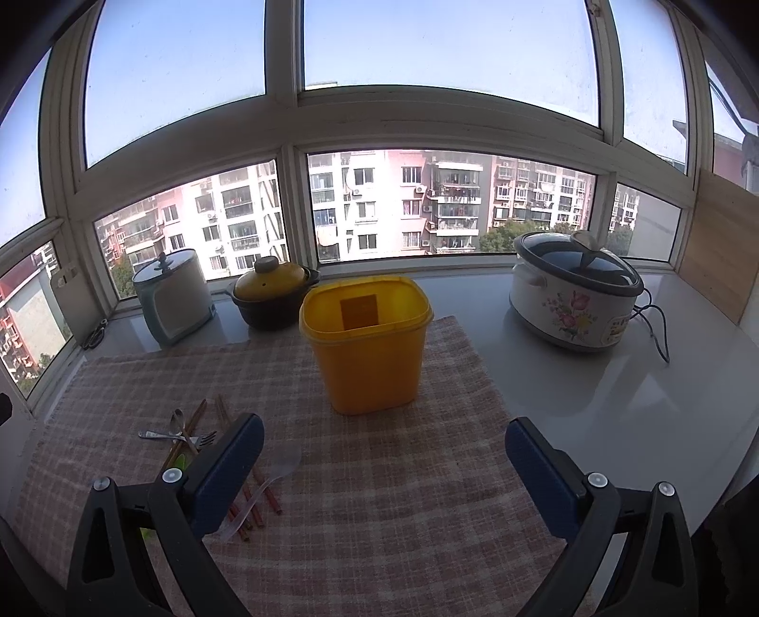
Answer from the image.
Query: Would turning the camera left swing it away from or toward the flowered rice cooker at x=574, y=294?
Result: away from
Query: If the photo were rotated a quarter turn counterclockwise, would the flowered rice cooker at x=574, y=294 end up nearer the top or bottom?
Result: top
